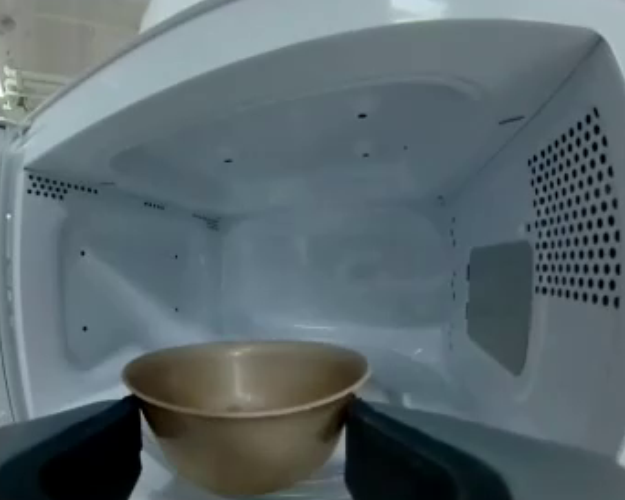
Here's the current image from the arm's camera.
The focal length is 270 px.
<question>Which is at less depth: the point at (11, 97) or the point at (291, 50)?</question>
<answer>the point at (291, 50)</answer>
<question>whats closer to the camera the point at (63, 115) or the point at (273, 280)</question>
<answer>the point at (63, 115)</answer>
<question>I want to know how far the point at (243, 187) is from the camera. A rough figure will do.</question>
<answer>277 mm</answer>
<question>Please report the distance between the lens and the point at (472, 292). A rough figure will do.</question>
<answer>232 mm</answer>
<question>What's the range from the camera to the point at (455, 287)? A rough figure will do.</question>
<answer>277 mm</answer>
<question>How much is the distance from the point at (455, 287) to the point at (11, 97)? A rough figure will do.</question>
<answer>3929 mm</answer>
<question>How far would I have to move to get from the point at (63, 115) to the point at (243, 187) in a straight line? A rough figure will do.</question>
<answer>185 mm</answer>
